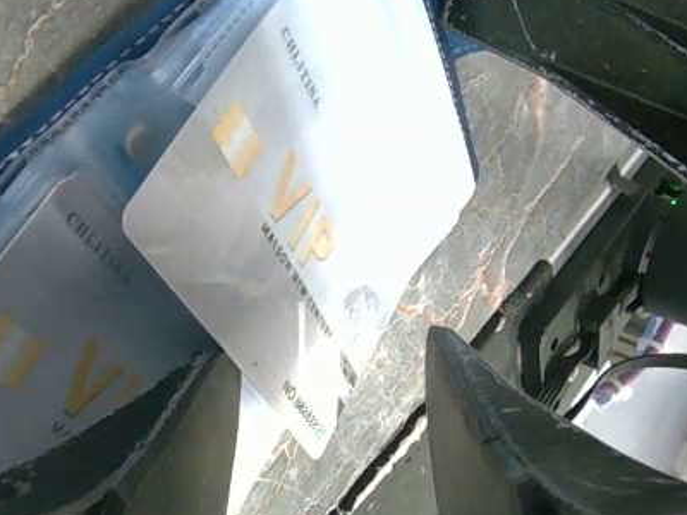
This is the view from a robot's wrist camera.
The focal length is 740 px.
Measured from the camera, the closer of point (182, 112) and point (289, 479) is point (182, 112).
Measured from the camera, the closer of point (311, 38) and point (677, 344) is point (311, 38).
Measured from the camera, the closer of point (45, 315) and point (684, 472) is point (45, 315).
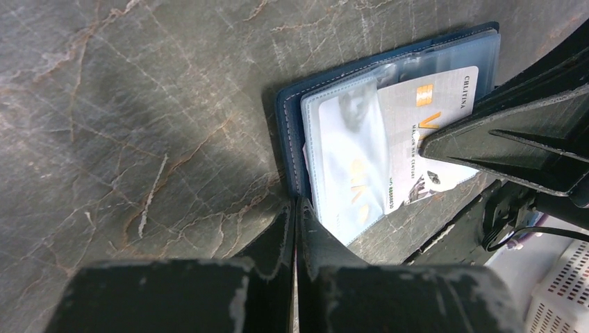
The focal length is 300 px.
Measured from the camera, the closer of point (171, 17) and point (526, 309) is point (171, 17).
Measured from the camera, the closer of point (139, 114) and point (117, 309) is point (117, 309).
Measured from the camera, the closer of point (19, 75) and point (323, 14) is point (19, 75).
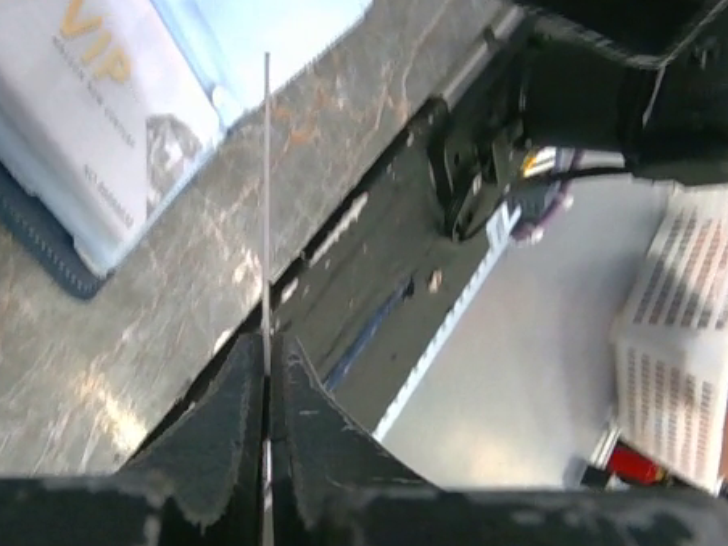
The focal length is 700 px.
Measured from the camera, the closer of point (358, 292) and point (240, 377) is point (240, 377).
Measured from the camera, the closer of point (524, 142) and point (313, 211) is point (313, 211).
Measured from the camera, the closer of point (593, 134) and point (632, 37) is point (632, 37).
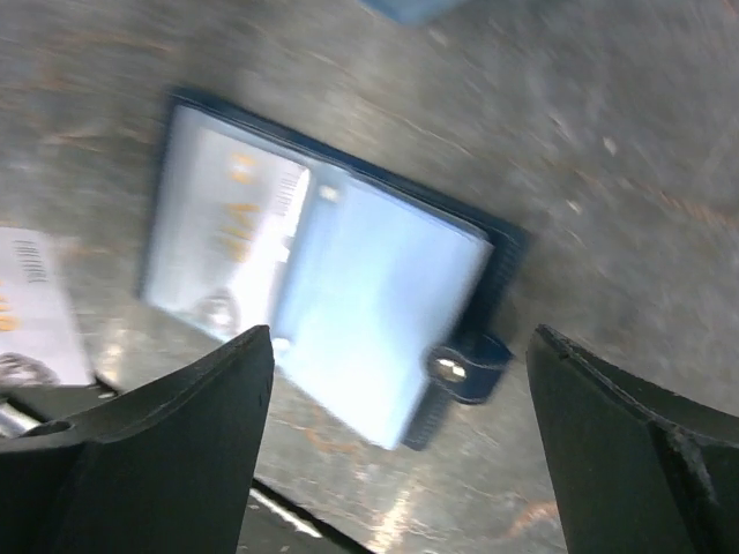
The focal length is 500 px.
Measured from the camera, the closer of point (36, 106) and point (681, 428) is point (681, 428).
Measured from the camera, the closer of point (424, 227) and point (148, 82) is point (424, 227).
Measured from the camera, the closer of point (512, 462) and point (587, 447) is point (587, 447).
